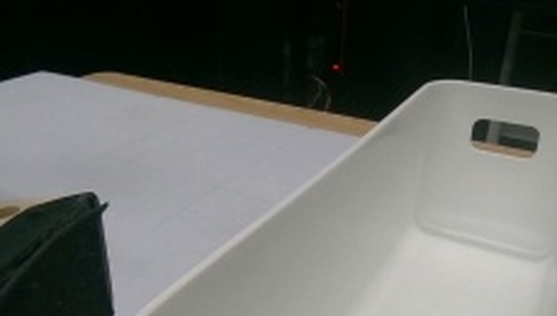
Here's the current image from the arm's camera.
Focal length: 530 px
(1) the white bin at pixel (414, 307) or the point at (439, 254) nearer to camera
Solution: white bin at pixel (414, 307)
(2) Report the point-to-point distance between the point at (161, 49) and the white bin at pixel (414, 307). Answer in mm. Digits only.
Solution: 1516
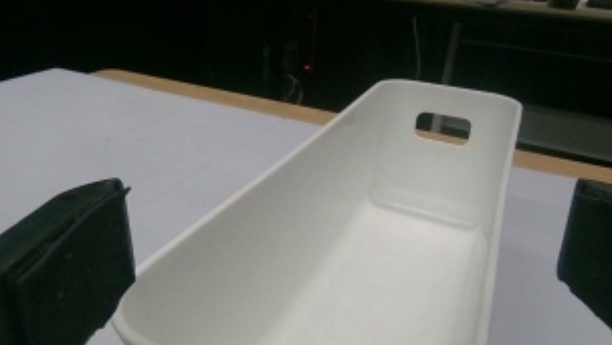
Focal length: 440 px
(3) the point at (556, 57) or the white bin at pixel (366, 273) nearer to camera
Solution: white bin at pixel (366, 273)
(4) Report the point-to-point distance between the white bin at pixel (366, 273) and the point at (316, 69). Answer in mm. Digits only.
Solution: 1979
